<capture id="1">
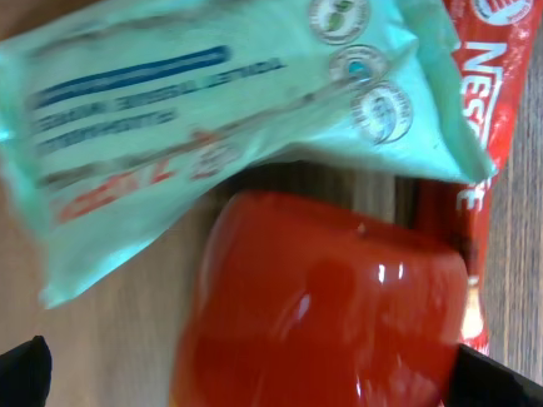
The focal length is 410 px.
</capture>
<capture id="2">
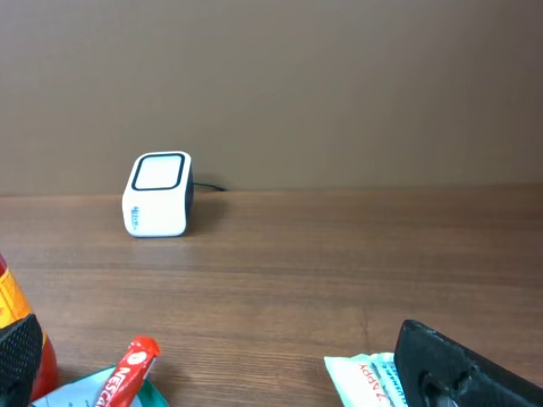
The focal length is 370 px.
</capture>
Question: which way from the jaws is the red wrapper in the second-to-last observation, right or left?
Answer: Right.

